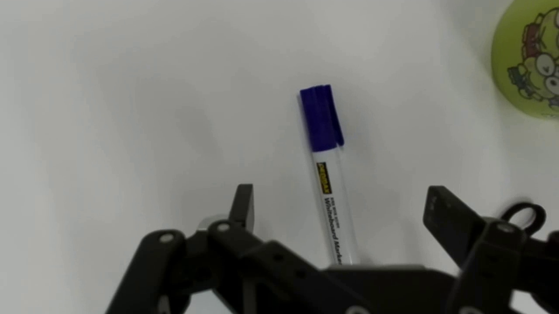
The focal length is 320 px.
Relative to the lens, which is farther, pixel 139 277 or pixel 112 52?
pixel 112 52

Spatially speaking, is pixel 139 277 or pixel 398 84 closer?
pixel 139 277

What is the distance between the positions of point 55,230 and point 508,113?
11.69 inches

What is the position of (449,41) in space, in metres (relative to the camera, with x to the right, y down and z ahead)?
(0.099, -0.069, 0.188)

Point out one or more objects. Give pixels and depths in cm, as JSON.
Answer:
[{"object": "blue marker", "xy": [330, 177], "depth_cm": 18.7}, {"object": "yellow mug", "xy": [529, 56], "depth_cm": 15.9}]

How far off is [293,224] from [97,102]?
146 mm

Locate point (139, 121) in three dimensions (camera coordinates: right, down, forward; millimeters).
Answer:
(-89, -23, 201)

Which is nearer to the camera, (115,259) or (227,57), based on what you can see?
(227,57)

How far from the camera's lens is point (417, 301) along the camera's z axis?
8.4 centimetres

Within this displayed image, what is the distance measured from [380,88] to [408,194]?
6.9cm

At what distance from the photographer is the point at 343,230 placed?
193mm

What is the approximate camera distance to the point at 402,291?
87mm

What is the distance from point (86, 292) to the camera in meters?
0.218

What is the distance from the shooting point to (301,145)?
0.199m

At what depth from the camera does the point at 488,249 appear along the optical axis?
95 millimetres

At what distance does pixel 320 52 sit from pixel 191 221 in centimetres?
13.4

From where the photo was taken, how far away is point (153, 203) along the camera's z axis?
0.681 feet

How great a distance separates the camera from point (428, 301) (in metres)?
0.084
